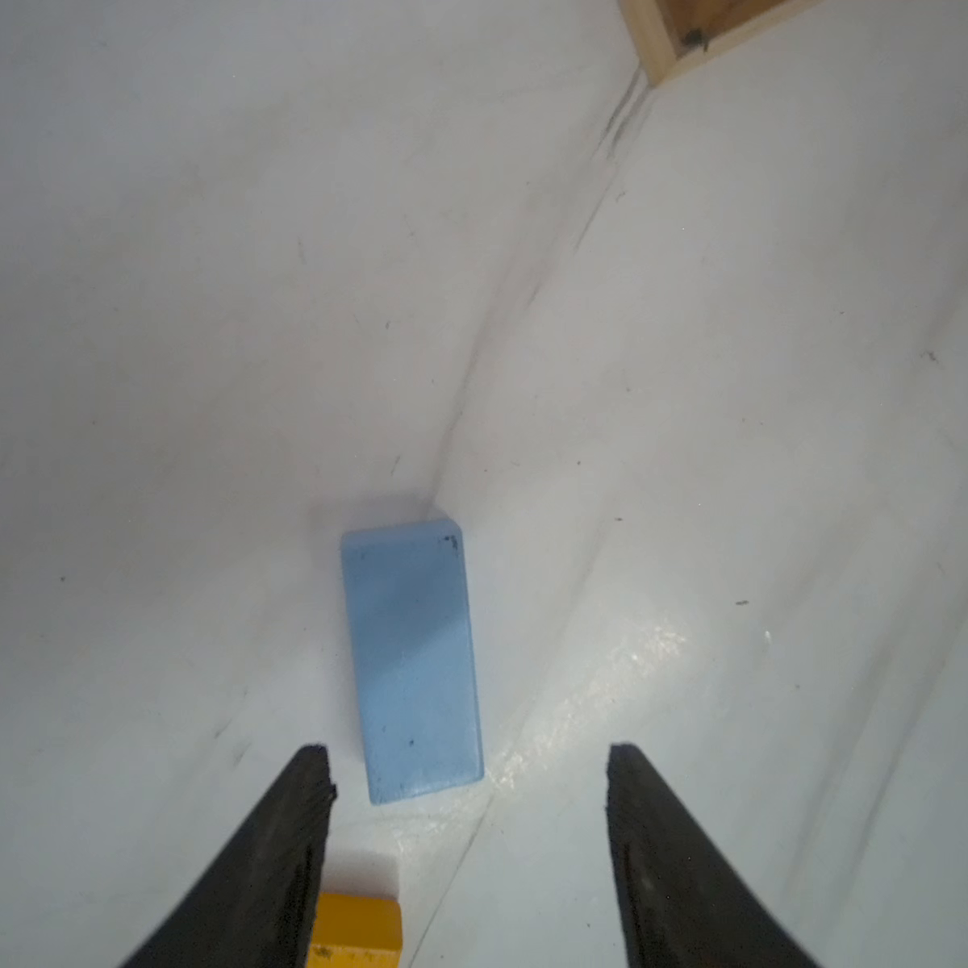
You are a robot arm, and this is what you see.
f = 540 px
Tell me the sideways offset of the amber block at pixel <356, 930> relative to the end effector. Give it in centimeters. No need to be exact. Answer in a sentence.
Laterally, the amber block at pixel <356, 930> lies away from the gripper tips by 3 cm left.
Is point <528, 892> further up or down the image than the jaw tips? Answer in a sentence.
Point <528, 892> is further down in the image.
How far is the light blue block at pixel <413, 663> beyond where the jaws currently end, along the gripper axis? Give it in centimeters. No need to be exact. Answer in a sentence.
Along the tool axis, the light blue block at pixel <413, 663> sits beyond the tool tip by 3 cm.
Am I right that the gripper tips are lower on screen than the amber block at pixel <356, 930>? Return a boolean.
False.
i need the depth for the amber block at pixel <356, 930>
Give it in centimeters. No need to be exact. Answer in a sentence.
The estimated depth of the amber block at pixel <356, 930> from the camera is 14 cm.
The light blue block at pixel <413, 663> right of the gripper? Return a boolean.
False
